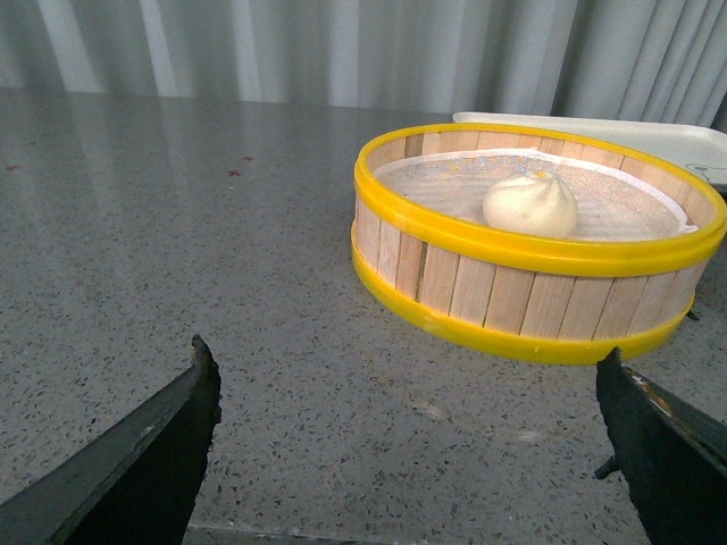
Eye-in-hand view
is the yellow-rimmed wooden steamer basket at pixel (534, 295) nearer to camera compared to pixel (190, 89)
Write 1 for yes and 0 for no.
1
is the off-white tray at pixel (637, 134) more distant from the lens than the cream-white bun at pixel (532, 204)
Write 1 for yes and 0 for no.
1
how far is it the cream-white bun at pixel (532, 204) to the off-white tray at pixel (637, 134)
Somewhere around 53cm.
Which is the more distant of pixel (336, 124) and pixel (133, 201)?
Pixel (336, 124) lies farther out.
